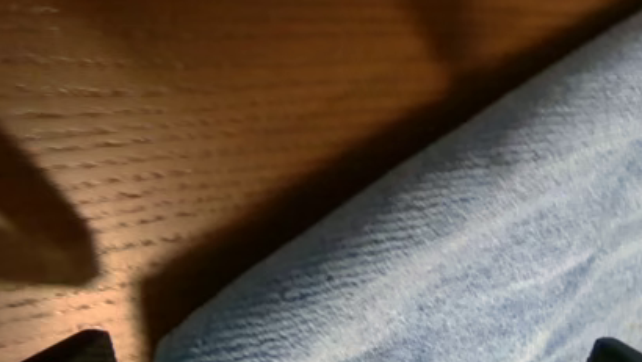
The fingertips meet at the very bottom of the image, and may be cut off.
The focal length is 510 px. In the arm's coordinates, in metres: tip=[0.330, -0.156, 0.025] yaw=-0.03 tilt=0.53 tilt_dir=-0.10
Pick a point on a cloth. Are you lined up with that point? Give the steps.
Cloth: at (392, 345)
Where the gripper would land: (293, 295)
Error right in the image: about 0.035 m
Error up in the image: about -0.042 m
Image right, in the arm's axes = (cos(yaw), sin(yaw)) = (cos(-0.03), sin(-0.03)) = (1.000, -0.030)
Image up, in the arm's axes = (-sin(yaw), cos(yaw)) = (0.030, 1.000)
Move = error right * image right + error up * image up = 0.035 * (1.000, -0.030) + (-0.042) * (0.030, 1.000) = (0.034, -0.043) m
Target = tip + move = (0.330, -0.156) + (0.034, -0.043) = (0.364, -0.199) m
Distance to move = sqrt(0.034^2 + (-0.043)^2) = 0.055 m
Lined up (within 0.02 m)? 0.055 >= 0.02, so no
